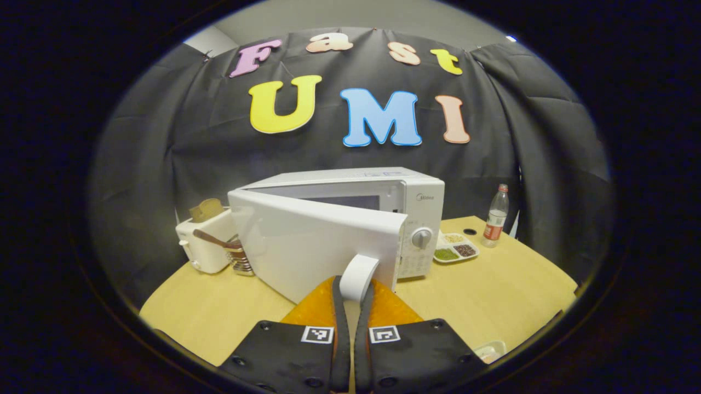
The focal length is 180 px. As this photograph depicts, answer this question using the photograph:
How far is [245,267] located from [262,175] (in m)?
0.47

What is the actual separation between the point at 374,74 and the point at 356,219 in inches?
34.56

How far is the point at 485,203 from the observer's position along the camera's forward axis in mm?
813

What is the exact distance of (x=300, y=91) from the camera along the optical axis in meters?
0.62

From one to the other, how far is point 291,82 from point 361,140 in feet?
1.57

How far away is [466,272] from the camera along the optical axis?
0.37 metres

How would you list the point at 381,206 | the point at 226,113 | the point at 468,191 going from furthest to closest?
the point at 468,191 → the point at 226,113 → the point at 381,206

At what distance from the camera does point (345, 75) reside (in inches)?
24.75

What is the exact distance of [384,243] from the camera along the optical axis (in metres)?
0.13

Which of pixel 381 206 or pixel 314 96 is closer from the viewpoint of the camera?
pixel 381 206

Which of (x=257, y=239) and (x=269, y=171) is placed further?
(x=269, y=171)

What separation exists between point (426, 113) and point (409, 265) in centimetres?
78.4

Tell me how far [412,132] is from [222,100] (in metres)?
0.98

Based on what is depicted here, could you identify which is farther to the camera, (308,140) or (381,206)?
(308,140)

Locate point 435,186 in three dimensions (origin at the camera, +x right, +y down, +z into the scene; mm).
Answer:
(157, -30, 298)

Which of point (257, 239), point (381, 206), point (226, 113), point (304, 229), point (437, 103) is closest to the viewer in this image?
point (304, 229)

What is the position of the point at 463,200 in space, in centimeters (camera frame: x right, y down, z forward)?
(60.5, -0.6, 80.0)

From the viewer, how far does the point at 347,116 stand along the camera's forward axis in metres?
0.69

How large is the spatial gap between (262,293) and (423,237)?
1.351 feet

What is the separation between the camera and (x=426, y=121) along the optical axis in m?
0.72

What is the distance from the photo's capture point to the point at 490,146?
74.5cm

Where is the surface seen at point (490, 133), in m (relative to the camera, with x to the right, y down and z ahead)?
(0.856, -0.471, 0.730)

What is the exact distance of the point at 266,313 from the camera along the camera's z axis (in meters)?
0.27
